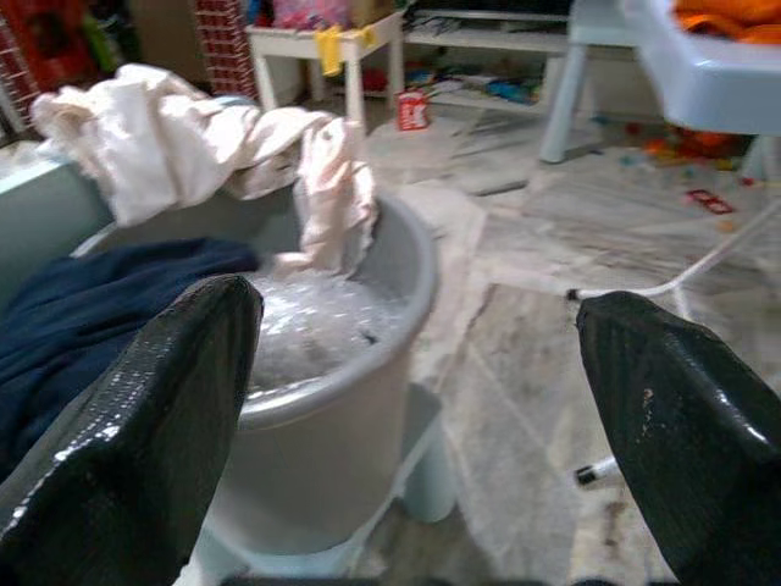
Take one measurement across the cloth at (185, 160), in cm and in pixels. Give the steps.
Actual size ≈ 31.4 cm
Edge pixels: (33, 120), (375, 211)
Size in the image = √((375 - 33)² + (211 - 120)²) = 354 px
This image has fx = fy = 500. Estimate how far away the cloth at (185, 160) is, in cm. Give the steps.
Depth = focal length · actual size / size in the image = 500 · 31.4 / 354 = 44.4 cm
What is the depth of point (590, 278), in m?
1.24
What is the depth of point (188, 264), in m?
0.37
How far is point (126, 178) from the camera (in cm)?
44.9
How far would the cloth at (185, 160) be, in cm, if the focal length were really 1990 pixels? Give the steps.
Depth = focal length · actual size / size in the image = 1990 · 31.4 / 354 = 176.5 cm
